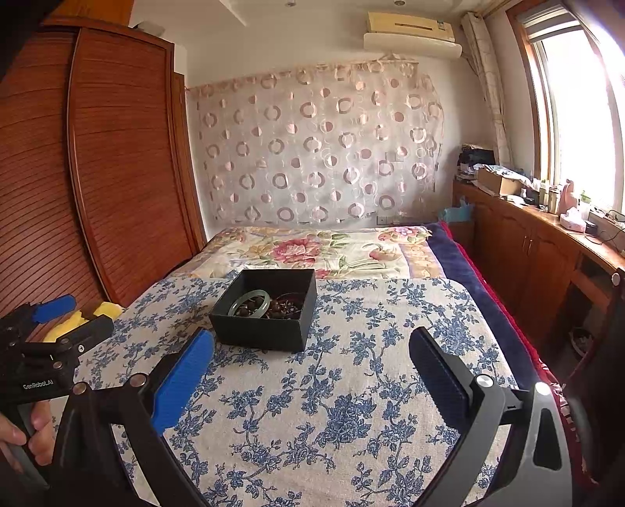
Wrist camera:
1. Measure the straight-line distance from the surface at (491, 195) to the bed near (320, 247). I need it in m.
1.27 meters.
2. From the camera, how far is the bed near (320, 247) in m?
1.31 meters.
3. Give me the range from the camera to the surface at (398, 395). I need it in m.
0.22 meters.
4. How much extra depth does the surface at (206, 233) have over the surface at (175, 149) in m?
1.25 meters.
